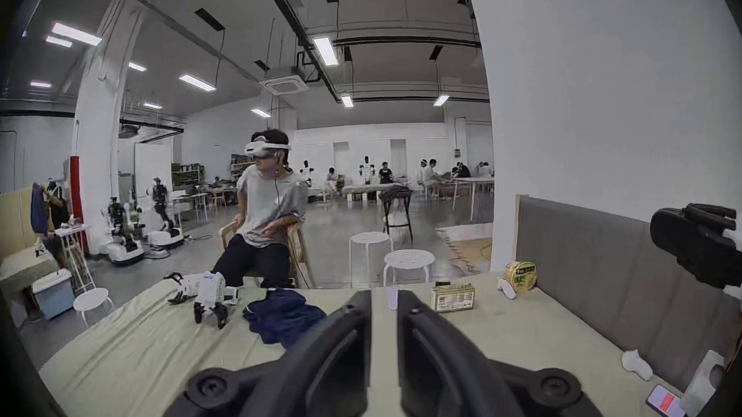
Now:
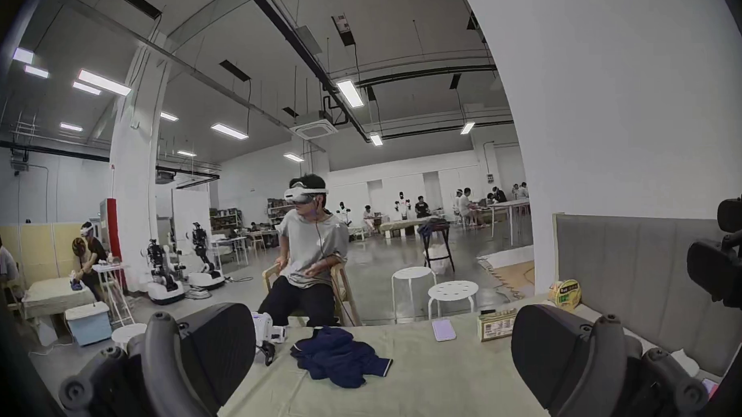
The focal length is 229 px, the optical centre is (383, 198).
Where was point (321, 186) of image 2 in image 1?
[284, 141]
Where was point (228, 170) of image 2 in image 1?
[193, 123]
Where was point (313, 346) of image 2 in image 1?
[265, 309]
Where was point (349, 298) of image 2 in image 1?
[305, 260]
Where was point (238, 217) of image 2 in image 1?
[200, 173]
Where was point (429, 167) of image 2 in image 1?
[397, 135]
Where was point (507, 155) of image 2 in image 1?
[477, 132]
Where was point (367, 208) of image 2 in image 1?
[331, 170]
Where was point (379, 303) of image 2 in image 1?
[335, 266]
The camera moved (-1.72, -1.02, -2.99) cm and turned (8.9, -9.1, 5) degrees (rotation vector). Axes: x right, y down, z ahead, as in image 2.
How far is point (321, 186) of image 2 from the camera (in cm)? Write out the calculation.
In image 1: (284, 141)
Lens distortion: too large to triangulate
Depth by eye ≈ 138.6 cm
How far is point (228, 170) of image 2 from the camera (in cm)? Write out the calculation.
In image 1: (193, 123)
Lens distortion: too large to triangulate
Depth by eye ≈ 922.8 cm
